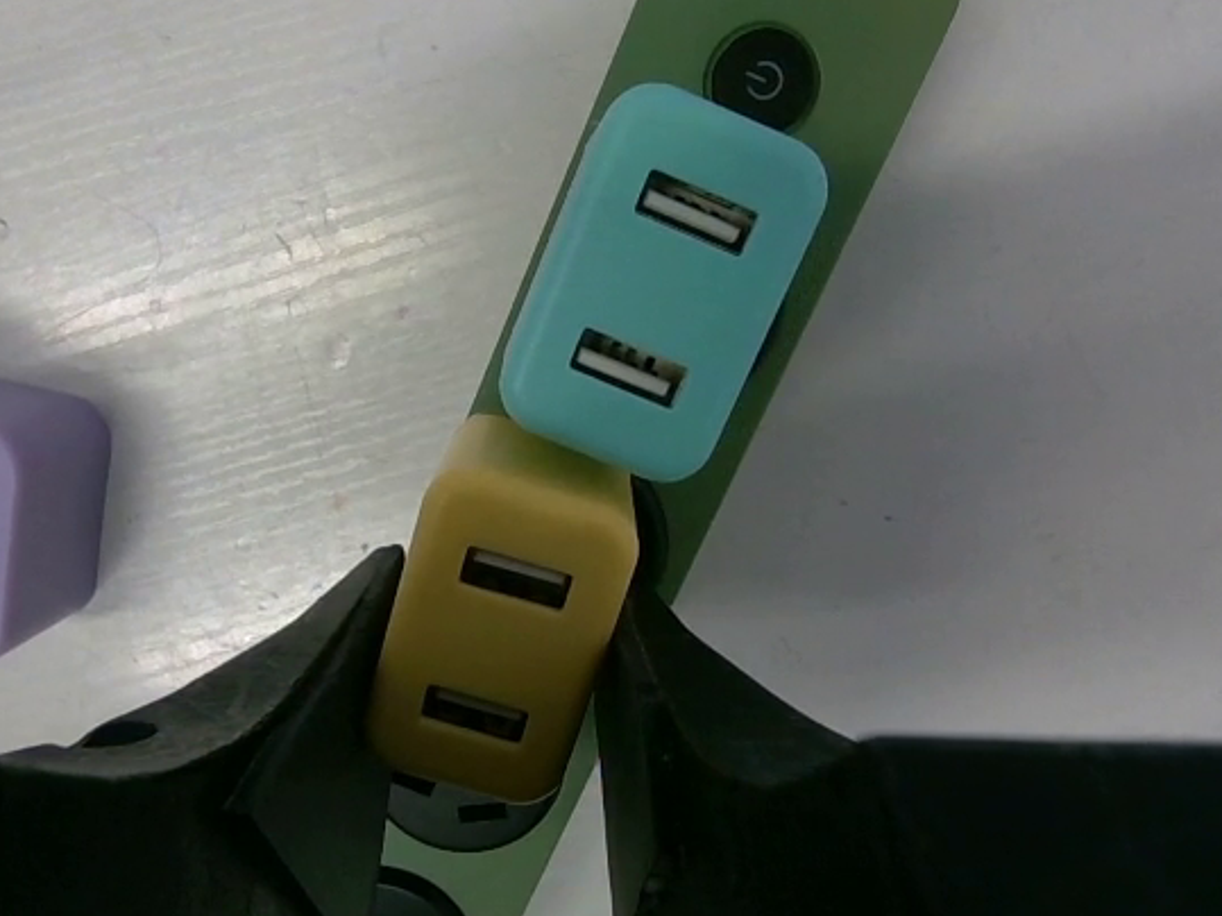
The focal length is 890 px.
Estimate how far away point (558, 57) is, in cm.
15.3
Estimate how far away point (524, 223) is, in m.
0.159
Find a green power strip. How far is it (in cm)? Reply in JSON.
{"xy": [812, 28], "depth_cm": 12.4}
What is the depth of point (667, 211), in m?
0.101
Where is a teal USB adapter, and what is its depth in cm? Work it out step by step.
Location: (681, 236)
Edge pixels: (583, 452), (733, 114)
Size in pixels = sqrt((733 - 583)^2 + (452 - 114)^2) = 370 px
Real size ≈ 4.2 cm
Distance from the camera = focal length * real size / size in pixels = 890 * 4.2 / 370 = 10.1 cm
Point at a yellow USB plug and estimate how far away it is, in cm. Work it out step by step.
Location: (524, 543)
Edge pixels: (401, 576), (605, 647)
Size in pixels = sqrt((605 - 401)^2 + (647 - 576)^2) = 216 px
Real size ≈ 2.6 cm
Distance from the camera = focal length * real size / size in pixels = 890 * 2.6 / 216 = 10.7 cm
